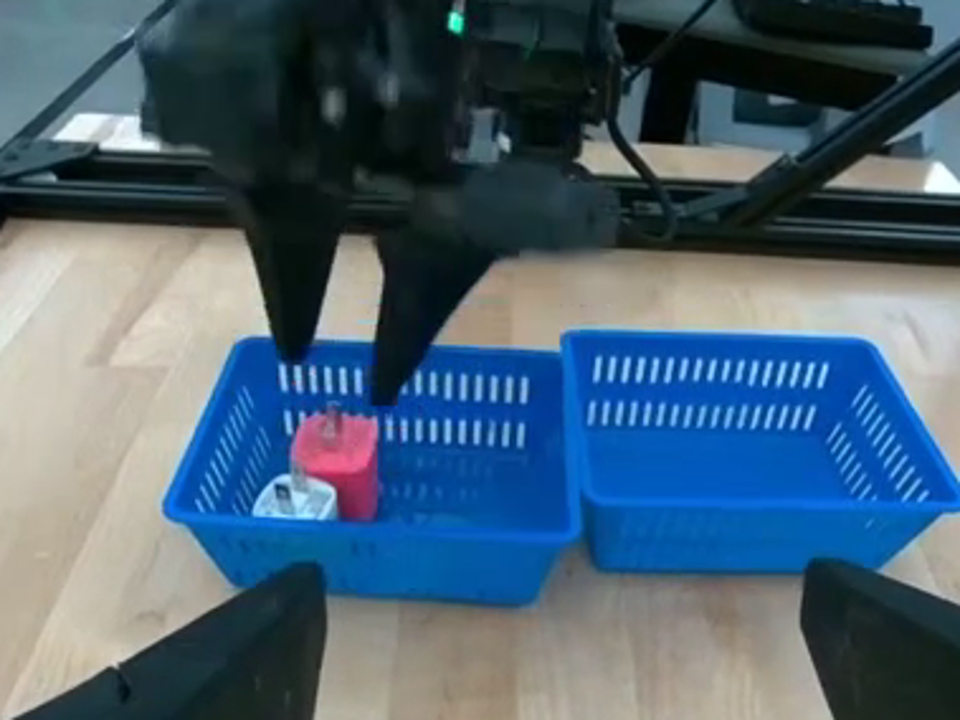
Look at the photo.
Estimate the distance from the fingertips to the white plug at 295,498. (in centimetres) 23.1
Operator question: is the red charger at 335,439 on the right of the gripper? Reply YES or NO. NO
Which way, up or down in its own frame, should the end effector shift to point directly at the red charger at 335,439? down
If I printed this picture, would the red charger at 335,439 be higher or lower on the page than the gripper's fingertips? higher
